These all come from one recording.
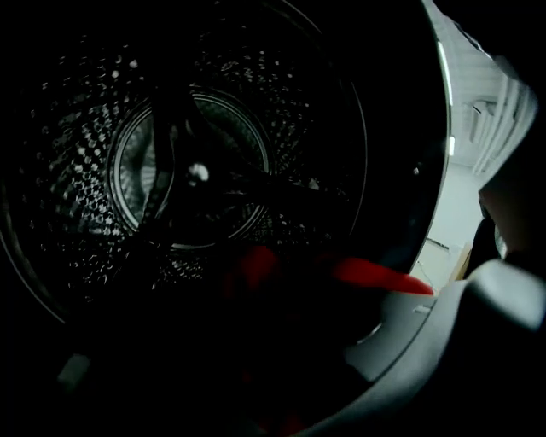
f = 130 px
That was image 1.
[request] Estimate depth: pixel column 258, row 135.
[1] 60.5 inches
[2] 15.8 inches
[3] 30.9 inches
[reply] [2]
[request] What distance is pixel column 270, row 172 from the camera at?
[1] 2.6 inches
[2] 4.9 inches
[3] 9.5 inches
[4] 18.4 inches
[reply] [4]
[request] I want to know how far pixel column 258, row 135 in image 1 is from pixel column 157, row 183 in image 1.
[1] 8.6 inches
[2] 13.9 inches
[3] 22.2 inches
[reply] [2]
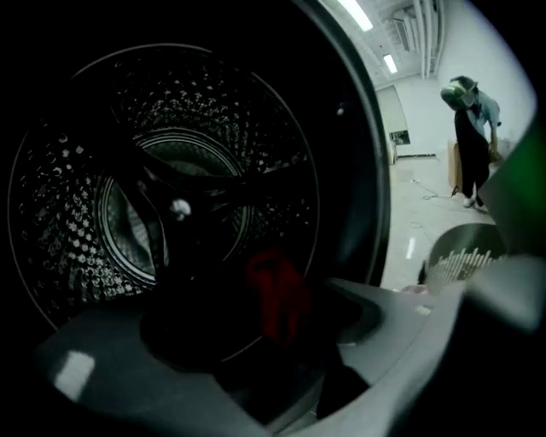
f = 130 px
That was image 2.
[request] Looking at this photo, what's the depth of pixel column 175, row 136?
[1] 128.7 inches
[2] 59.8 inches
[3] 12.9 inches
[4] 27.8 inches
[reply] [3]
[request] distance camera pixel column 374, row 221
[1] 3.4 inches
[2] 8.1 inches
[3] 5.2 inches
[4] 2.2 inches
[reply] [3]
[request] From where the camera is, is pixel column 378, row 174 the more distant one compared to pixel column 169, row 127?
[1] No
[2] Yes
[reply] [1]
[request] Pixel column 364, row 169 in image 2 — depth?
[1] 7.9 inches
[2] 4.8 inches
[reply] [2]
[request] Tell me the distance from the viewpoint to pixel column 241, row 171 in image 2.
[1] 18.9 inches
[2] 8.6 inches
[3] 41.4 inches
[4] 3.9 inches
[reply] [1]
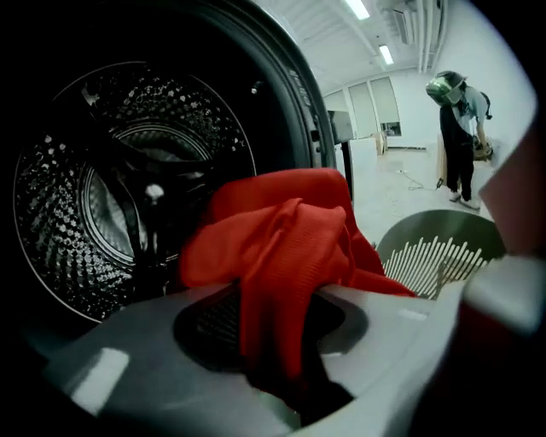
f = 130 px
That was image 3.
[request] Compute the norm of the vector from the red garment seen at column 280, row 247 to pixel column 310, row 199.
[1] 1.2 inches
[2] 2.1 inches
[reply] [2]
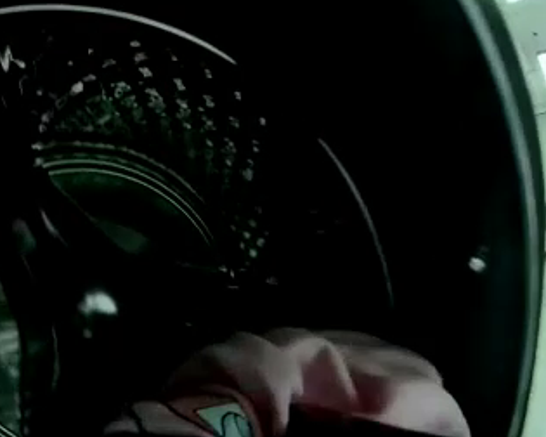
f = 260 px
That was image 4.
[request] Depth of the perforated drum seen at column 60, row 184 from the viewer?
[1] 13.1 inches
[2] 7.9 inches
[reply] [1]
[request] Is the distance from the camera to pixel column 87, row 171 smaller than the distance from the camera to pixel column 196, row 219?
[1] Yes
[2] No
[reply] [1]
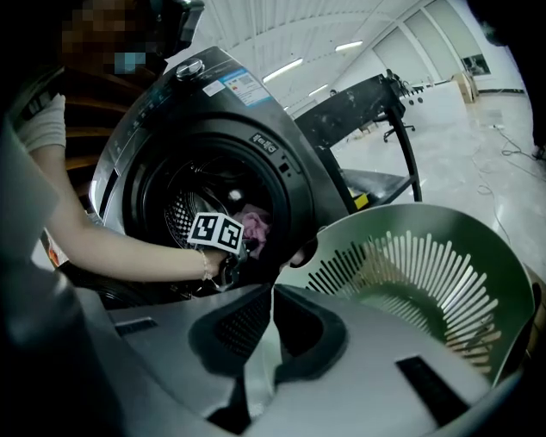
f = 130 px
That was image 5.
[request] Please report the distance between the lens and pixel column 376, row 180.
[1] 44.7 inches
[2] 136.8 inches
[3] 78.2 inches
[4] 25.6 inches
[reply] [4]
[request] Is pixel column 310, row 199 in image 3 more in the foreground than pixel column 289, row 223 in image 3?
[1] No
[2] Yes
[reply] [1]
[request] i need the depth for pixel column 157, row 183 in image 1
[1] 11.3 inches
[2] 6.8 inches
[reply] [1]
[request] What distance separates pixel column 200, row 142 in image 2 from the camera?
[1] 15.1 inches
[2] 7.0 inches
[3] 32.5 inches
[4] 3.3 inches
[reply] [1]
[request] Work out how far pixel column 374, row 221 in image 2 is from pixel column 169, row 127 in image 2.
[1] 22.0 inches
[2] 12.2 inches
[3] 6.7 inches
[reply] [1]
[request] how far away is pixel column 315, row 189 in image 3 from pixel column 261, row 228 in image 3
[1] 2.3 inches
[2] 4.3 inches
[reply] [1]
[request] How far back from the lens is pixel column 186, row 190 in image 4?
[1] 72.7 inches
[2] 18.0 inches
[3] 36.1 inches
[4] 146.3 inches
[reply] [2]
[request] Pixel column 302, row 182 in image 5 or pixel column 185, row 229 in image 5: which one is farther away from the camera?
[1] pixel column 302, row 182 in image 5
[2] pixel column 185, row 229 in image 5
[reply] [2]
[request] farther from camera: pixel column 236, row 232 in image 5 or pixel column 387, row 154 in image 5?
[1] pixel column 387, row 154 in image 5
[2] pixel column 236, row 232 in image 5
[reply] [1]
